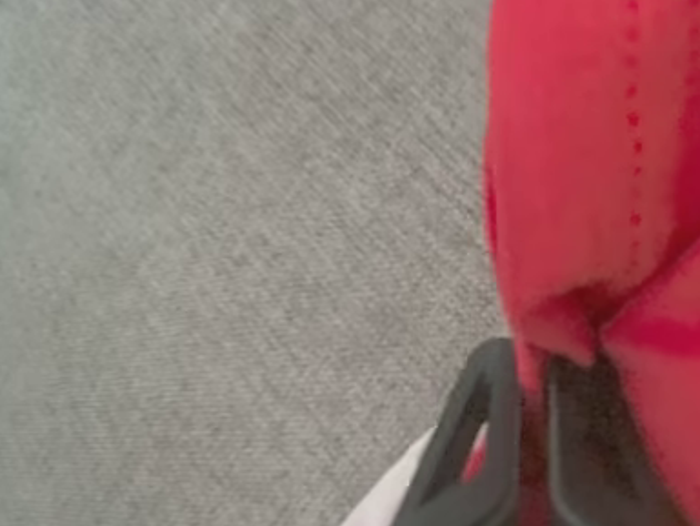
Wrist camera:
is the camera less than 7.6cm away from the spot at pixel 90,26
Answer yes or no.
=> No
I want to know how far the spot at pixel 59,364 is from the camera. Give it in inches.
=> 6.8in
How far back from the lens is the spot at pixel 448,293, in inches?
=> 4.7in
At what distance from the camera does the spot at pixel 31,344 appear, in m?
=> 0.181m
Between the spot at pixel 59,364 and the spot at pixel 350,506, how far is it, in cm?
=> 7.2cm
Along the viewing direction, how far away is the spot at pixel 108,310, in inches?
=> 6.5in
